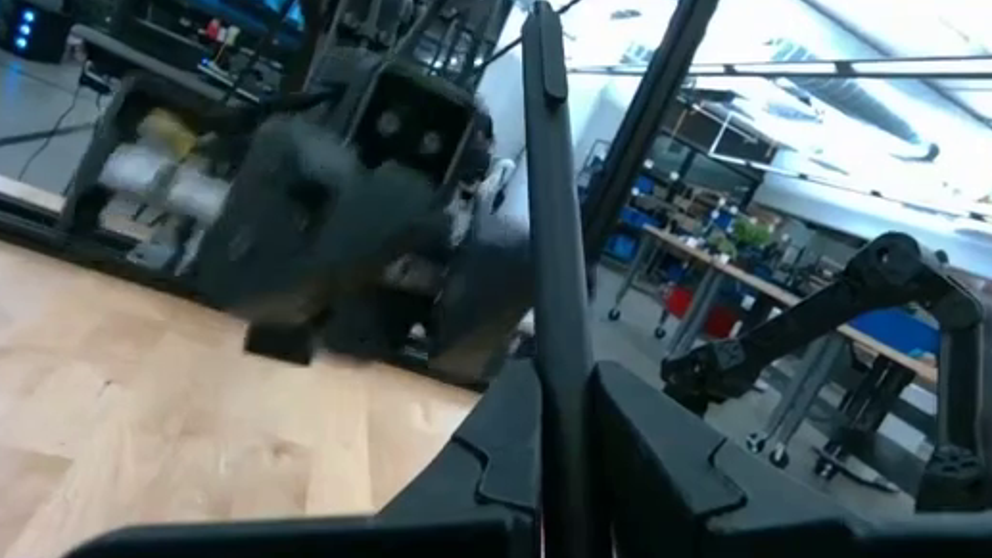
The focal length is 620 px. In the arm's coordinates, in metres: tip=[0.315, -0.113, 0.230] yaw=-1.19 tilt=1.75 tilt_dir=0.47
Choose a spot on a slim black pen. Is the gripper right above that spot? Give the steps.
Slim black pen: pixel (553, 305)
Spot straight below the gripper: below the picture
Gap right in the picture ≈ -0.009 m
Gap up in the picture ≈ -0.006 m (as if seen from straight overhead; perspective puts the point's pixel above the landing spot)
Picture right, in the arm's axes = (cos(yaw), sin(yaw)) = (cos(-1.19), sin(-1.19)) = (0.372, -0.928)
Picture up, in the arm's axes = (-sin(yaw), cos(yaw)) = (0.928, 0.372)
Move = gap right × picture right + gap up × picture up = -0.009 × (0.372, -0.928) + (-0.006) × (0.928, 0.372) = (-0.009, 0.006) m
Target = tip + move = (0.315, -0.113) + (-0.009, 0.006) = (0.306, -0.107) m
Distance to move = √((-0.009)² + 0.006²) = 0.011 m
Lined up (within 0.02 m)? 0.011 < 0.02, so yes
